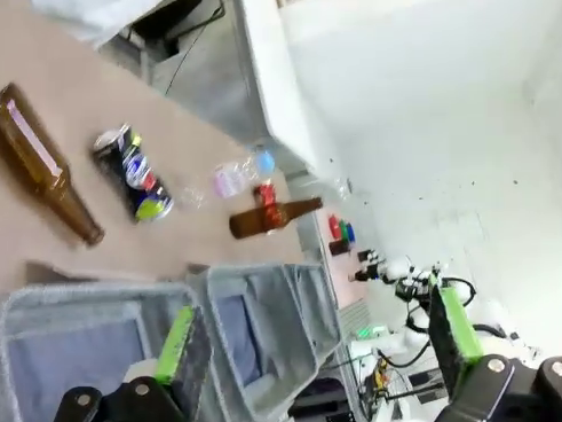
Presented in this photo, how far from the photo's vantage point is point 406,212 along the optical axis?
3147 mm

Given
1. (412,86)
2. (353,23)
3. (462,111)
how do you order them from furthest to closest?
(462,111) → (412,86) → (353,23)

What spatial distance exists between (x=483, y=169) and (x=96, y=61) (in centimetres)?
301.1

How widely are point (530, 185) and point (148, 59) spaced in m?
2.86

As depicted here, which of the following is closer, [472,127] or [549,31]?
[549,31]

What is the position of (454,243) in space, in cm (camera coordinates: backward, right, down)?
(-294.9, 131.3, 25.5)

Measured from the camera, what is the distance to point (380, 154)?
10.730 ft

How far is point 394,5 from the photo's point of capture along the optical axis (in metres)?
1.95

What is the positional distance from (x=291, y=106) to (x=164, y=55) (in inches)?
50.66

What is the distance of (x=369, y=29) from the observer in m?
2.11

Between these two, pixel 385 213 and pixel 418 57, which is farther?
pixel 385 213

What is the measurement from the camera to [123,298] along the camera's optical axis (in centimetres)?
45.6

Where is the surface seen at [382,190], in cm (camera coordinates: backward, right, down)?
(-324.8, 81.3, -15.8)

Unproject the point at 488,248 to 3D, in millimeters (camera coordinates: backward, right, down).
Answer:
(-2831, 1543, 289)

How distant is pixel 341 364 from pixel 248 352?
5.062ft

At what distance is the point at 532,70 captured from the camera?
2.59 m

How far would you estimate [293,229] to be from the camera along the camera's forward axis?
4.071 ft

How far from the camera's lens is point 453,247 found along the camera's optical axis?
2947mm

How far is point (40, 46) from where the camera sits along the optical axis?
433 mm

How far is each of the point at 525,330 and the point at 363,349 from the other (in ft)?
4.58

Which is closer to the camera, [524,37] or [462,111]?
[524,37]

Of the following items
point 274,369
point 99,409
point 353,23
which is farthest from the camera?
point 353,23

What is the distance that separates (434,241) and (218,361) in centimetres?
281.5
